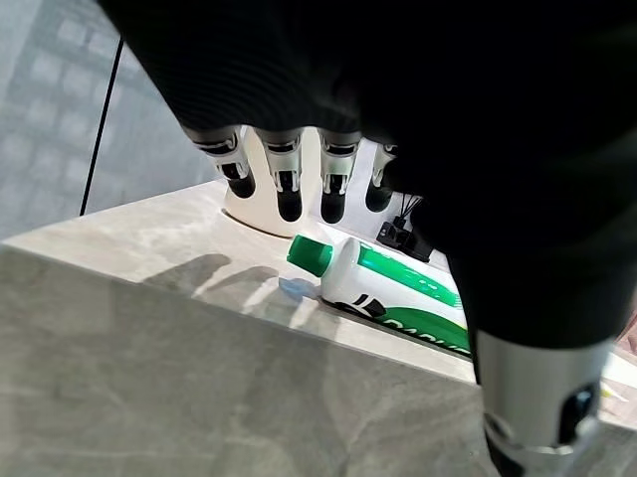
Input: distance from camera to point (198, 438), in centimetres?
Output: 12.4 centimetres
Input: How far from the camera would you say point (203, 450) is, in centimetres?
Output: 12.6 centimetres
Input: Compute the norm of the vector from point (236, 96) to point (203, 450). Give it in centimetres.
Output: 13.2 centimetres
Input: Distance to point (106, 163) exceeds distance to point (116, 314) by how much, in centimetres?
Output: 41.9 centimetres
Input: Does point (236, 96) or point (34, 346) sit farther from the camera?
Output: Point (34, 346)
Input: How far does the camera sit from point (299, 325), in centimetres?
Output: 12.5 centimetres
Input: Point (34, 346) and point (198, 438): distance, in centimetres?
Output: 6.7 centimetres
